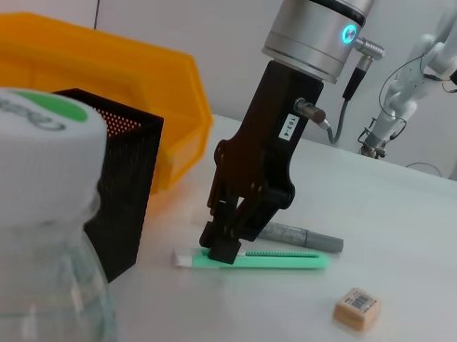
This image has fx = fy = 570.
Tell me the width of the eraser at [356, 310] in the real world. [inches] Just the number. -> 1.0
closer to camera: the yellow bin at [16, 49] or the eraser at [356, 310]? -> eraser
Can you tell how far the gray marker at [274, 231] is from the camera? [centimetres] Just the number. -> 47.4
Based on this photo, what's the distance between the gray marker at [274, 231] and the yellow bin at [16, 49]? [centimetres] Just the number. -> 25.1
